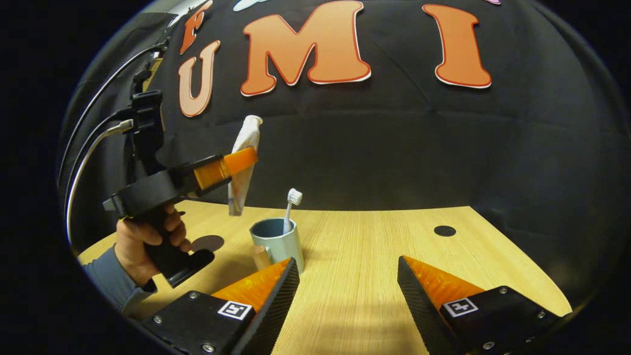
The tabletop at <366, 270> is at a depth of 0.314m.
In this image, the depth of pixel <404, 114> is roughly 0.419m.
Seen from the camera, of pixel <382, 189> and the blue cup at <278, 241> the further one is pixel <382, 189>.
